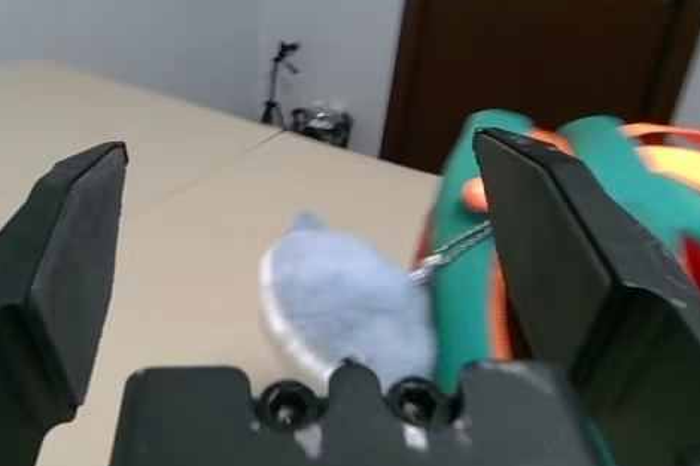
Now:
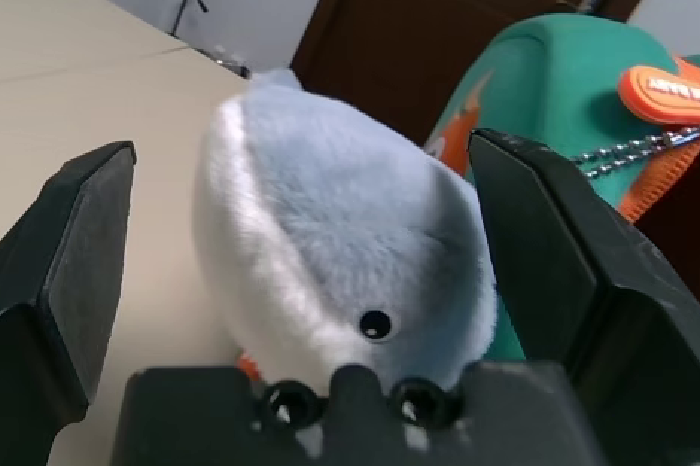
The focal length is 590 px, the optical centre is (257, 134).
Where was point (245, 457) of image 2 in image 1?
on the gripper
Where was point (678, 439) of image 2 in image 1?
on the gripper
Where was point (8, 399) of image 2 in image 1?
on the gripper
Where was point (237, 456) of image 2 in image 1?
on the gripper
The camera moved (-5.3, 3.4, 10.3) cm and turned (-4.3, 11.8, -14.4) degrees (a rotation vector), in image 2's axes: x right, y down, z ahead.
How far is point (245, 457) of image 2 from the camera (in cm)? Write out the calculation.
In image 1: it moves with the camera, so can't triangulate
Depth ≈ 5.4 cm
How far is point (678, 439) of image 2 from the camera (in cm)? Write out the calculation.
In image 1: it moves with the camera, so can't triangulate
Depth ≈ 6.6 cm
